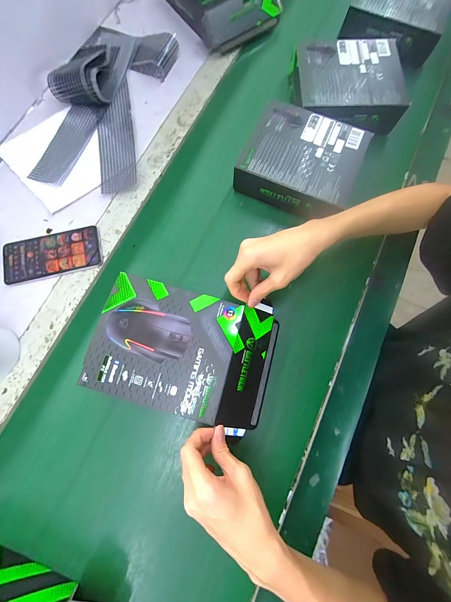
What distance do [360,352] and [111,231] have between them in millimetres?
453

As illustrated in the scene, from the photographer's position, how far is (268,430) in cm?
35.7

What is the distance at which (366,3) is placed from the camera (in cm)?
45.3

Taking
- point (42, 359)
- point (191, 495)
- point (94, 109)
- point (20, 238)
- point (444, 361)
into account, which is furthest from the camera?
point (94, 109)

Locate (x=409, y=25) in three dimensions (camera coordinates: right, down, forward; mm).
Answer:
(353, -527, 455)

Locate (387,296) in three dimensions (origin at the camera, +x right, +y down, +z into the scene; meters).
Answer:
(0.259, -0.007, 0.380)

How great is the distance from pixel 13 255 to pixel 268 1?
2.293 feet

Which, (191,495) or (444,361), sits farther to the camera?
(444,361)

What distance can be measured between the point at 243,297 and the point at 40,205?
1.296 ft

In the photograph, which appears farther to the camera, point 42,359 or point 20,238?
point 20,238

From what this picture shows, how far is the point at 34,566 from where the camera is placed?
1.005 feet

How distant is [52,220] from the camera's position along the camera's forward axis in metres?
0.42

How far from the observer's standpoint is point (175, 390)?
0.31 m

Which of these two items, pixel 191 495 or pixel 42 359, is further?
pixel 42 359

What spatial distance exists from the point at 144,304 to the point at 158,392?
0.12 meters

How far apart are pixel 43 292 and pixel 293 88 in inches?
23.24

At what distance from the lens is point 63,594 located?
29.0cm

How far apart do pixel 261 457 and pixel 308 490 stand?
7.1 cm

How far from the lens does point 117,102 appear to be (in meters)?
0.46

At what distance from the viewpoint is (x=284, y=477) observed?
1.130ft

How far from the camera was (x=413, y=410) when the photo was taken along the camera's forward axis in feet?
0.92

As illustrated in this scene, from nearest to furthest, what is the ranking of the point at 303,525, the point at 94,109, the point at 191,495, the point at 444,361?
1. the point at 191,495
2. the point at 444,361
3. the point at 303,525
4. the point at 94,109

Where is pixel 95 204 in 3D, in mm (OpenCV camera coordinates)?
(-225, -168, 423)
